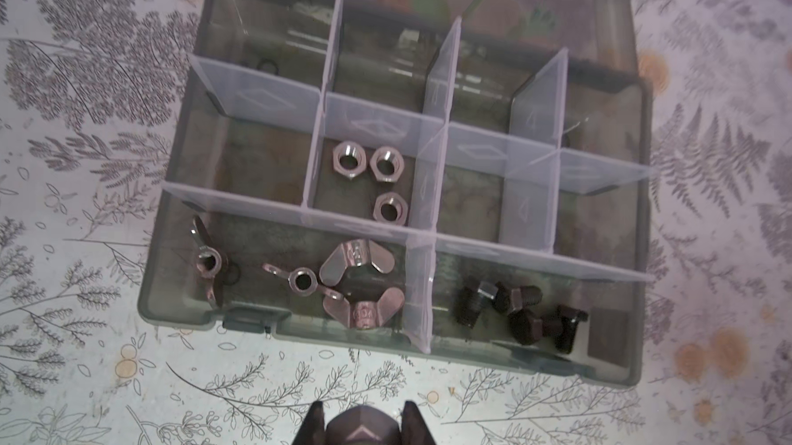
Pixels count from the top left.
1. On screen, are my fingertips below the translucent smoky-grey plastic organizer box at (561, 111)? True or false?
True
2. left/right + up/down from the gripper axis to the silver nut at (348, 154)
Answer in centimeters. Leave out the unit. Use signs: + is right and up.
-0.9, 4.7
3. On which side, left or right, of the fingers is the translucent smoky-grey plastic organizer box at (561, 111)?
right
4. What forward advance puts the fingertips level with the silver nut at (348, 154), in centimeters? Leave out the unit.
16.1
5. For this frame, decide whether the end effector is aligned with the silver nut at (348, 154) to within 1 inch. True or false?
False
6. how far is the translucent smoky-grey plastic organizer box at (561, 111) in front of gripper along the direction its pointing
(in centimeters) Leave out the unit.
13.7
